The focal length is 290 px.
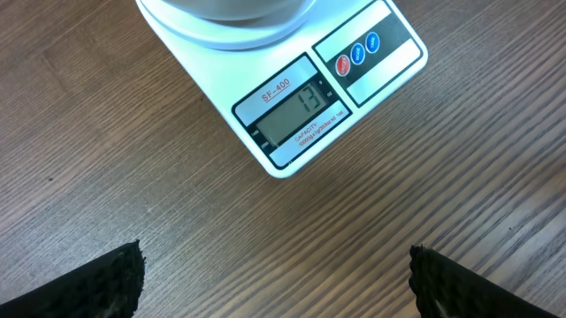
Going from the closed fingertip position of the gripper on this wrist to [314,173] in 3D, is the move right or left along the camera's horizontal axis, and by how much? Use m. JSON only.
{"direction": "right", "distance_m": 0.024}

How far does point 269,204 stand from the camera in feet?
0.698

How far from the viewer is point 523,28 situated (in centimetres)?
23.9

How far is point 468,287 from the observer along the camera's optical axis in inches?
2.78

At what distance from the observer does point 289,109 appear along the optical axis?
200mm

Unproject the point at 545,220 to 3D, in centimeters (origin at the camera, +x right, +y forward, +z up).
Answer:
(20.4, 22.1, -4.7)

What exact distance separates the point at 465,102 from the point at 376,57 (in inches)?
3.38

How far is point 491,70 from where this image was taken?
23.3cm

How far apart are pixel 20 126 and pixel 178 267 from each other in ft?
0.516

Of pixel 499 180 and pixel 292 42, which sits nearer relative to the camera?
pixel 292 42

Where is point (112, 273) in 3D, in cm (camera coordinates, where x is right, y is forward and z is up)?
(-4.8, 7.9, -3.2)

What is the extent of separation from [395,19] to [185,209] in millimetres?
210

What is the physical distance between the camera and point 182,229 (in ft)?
0.681

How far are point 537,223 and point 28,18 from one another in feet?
1.397

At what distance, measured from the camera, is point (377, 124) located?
224 mm

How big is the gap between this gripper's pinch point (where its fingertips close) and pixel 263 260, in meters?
0.120

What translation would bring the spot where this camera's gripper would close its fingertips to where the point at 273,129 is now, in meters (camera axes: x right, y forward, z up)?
(-0.006, 0.104, 0.055)

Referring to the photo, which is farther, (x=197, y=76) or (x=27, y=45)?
(x=27, y=45)

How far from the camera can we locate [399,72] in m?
0.211

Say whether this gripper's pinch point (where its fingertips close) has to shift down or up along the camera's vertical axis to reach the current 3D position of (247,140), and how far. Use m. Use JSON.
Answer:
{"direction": "up", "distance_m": 0.047}

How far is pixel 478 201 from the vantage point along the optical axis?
0.723 ft

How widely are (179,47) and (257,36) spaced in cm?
5.6

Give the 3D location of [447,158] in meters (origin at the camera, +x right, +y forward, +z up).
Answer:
(0.128, 0.223, 0.001)

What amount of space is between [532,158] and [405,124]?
0.351 ft

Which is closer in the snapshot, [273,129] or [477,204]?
[273,129]
